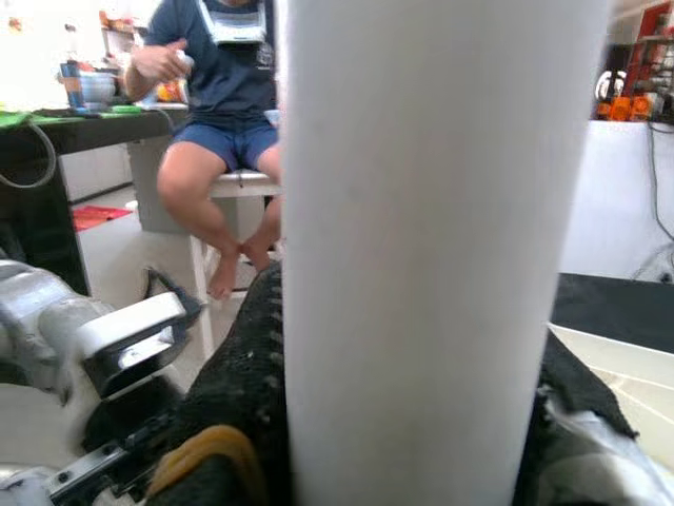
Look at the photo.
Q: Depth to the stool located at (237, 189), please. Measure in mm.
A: I'd say 1041 millimeters.
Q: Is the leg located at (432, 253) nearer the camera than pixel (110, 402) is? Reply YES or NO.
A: YES.
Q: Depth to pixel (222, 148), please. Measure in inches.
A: About 40.5 inches from the camera.
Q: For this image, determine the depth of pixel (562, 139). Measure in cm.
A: Roughly 5.5 centimeters from the viewpoint.
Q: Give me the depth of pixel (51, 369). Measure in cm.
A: It's 25.7 centimeters away.
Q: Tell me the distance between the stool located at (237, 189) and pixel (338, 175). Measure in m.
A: roughly 1.022 meters
